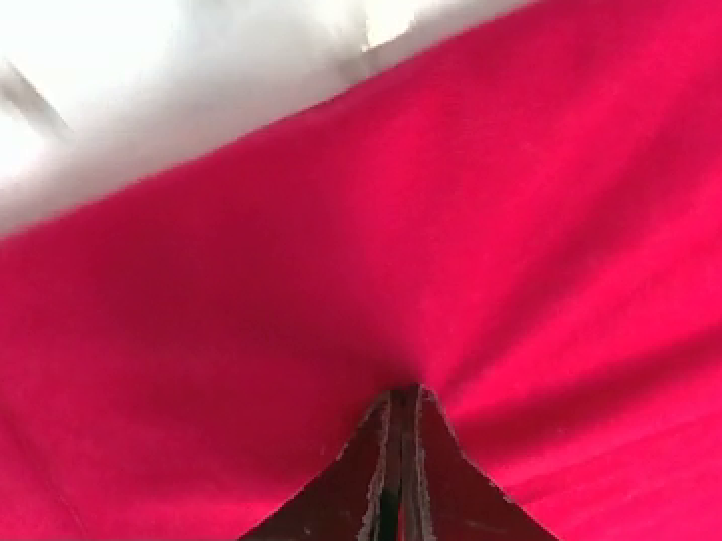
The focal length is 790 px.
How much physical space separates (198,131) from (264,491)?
0.07 metres

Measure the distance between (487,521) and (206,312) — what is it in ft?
0.21

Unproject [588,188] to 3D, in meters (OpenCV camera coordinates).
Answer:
(0.039, -0.014, 0.132)

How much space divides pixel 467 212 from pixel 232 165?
0.04 m

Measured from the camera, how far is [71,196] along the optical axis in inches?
4.73

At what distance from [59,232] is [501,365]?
0.08 meters

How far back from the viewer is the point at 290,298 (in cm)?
13.0

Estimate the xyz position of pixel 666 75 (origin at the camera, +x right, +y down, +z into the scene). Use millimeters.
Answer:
(50, -32, 126)

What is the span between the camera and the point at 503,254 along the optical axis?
0.13 m

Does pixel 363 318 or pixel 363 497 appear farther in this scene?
pixel 363 318

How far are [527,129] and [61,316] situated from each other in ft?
0.26

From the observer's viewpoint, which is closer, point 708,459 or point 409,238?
point 409,238

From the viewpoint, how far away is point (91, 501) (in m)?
0.14

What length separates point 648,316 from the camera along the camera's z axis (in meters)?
0.15

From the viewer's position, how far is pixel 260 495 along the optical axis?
0.477 ft

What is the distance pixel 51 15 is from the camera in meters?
0.11

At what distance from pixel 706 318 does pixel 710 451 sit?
0.04 m

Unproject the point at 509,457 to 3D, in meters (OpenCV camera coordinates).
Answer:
(0.030, 0.037, 0.154)

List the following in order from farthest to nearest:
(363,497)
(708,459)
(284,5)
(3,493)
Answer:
(708,459) → (3,493) → (284,5) → (363,497)

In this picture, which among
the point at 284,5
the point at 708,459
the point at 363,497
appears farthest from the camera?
the point at 708,459

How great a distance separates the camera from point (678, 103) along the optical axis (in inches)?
5.08

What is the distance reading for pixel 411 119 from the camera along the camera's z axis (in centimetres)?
12.1
